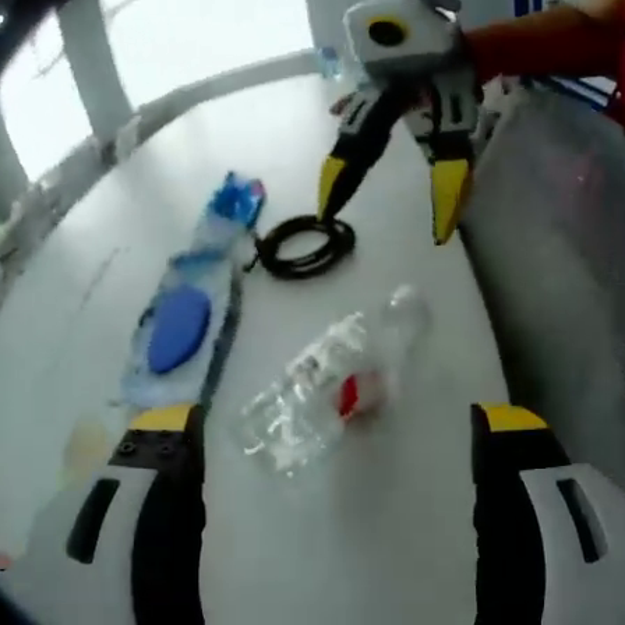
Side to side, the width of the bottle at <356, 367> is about 6 centimeters.
